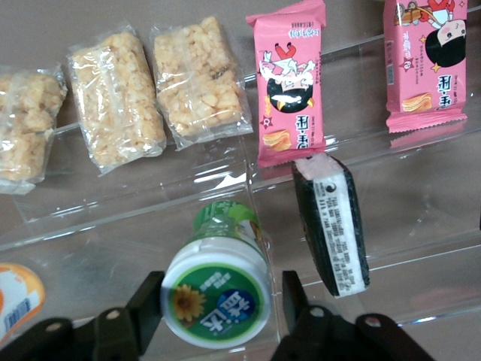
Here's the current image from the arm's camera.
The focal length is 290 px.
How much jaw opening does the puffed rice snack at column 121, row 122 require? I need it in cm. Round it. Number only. 7
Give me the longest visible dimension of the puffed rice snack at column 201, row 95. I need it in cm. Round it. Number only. 10
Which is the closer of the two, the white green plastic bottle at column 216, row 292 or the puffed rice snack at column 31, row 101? white green plastic bottle
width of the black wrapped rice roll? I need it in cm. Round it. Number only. 3
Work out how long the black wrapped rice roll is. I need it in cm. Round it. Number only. 9
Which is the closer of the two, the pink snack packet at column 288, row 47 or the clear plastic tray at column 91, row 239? pink snack packet
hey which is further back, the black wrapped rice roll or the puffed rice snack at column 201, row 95 puffed rice snack
